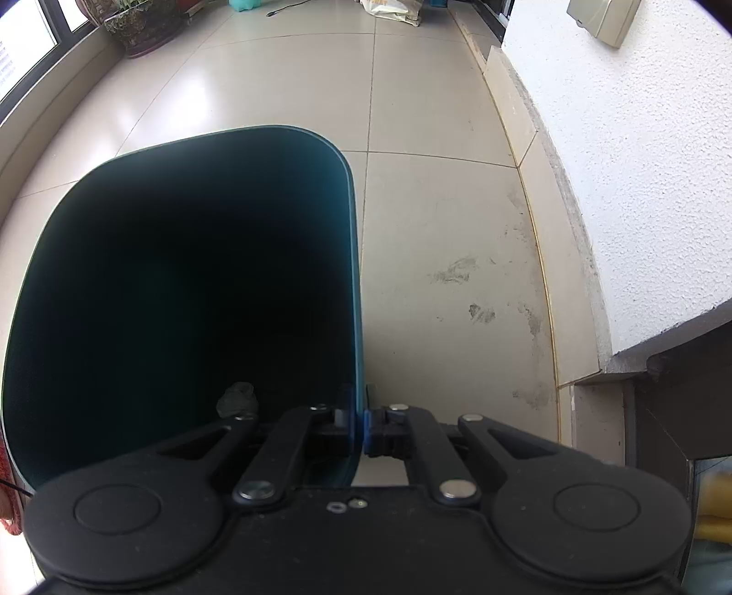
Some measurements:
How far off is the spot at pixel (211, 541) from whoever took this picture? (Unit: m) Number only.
0.041
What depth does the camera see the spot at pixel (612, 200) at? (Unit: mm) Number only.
302
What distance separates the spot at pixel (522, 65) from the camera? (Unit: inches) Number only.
18.9
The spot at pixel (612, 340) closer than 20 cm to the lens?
nope
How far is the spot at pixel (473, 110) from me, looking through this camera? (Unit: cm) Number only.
59.5
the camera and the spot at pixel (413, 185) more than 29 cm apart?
yep
